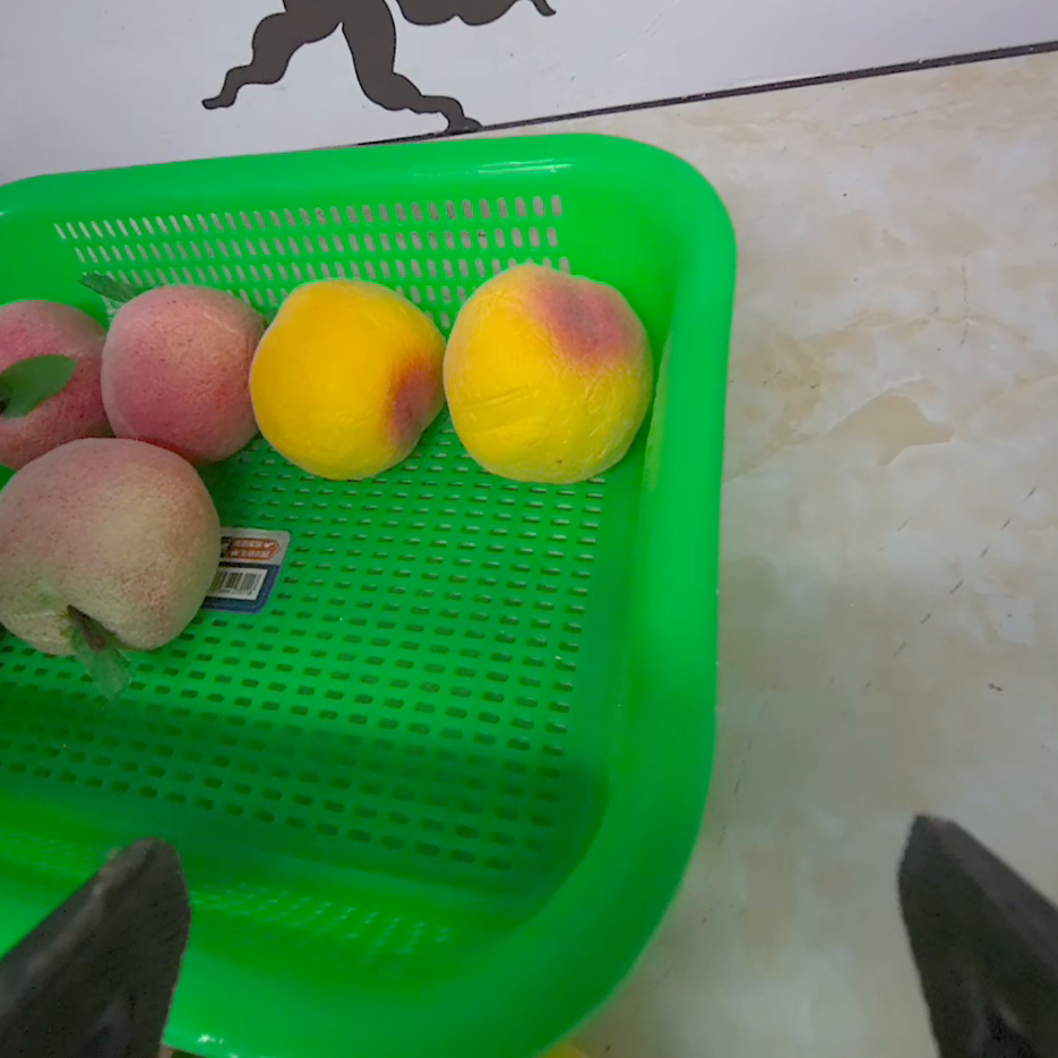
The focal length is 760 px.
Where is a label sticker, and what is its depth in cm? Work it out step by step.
Pixel: (252, 552)
Endpoints: (237, 612), (258, 530)
Size in the image = sqrt((258 - 237)**2 + (612 - 530)**2) = 85 px
Physical size ~ 3.3 cm
Distance = focal length * physical size / size in the image = 760 * 3.3 / 85 = 29.5 cm
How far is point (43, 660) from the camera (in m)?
0.31
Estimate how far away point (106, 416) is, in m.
0.33
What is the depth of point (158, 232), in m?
0.35
